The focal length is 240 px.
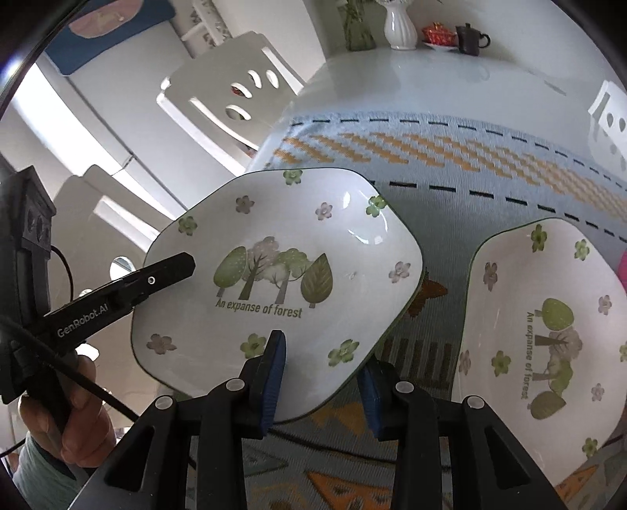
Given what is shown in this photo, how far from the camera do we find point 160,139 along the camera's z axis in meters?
0.606

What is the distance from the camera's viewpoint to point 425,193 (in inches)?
7.66

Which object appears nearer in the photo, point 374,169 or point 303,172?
point 303,172

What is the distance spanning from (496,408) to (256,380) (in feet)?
0.511

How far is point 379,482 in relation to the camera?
0.115 meters

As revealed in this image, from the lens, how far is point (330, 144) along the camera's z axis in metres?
0.258

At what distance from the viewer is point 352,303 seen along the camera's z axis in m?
0.129

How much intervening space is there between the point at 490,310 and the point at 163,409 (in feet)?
0.601

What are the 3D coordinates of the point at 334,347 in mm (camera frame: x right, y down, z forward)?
(9, 34, 116)

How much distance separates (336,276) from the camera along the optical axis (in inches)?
5.62

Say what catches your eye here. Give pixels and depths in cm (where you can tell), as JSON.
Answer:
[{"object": "dark teapot", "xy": [470, 39]}, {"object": "woven mat", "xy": [451, 165], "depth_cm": 20.0}]

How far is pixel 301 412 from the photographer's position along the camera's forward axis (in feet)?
0.318

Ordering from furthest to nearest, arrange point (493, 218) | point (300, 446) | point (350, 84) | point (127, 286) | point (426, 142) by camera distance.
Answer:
point (350, 84)
point (426, 142)
point (493, 218)
point (300, 446)
point (127, 286)

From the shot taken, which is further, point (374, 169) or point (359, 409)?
point (374, 169)

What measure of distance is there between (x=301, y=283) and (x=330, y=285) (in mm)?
21

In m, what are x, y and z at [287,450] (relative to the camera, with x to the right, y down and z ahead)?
(-0.021, 0.123, 0.141)

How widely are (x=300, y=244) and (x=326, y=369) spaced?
0.288 ft
